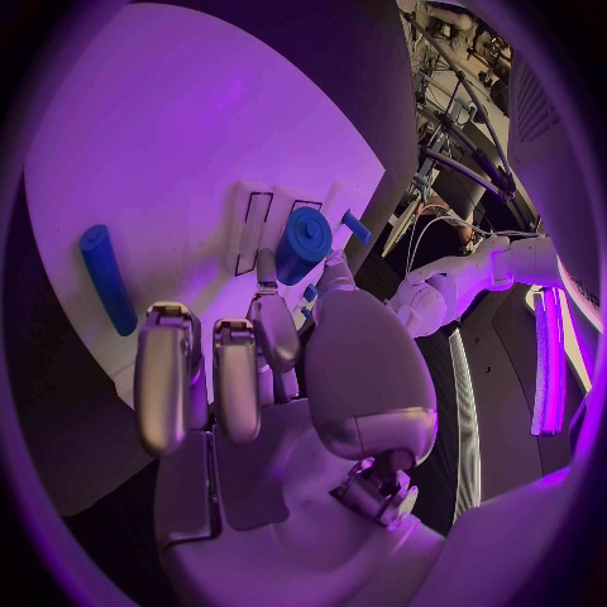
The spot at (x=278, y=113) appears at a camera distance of 77mm.
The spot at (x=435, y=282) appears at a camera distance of 284mm.
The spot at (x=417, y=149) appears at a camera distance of 335mm.
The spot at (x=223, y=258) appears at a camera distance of 119mm.
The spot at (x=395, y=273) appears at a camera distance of 2304mm.
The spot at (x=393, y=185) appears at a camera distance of 358mm.
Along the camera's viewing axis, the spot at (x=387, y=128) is 170mm out.
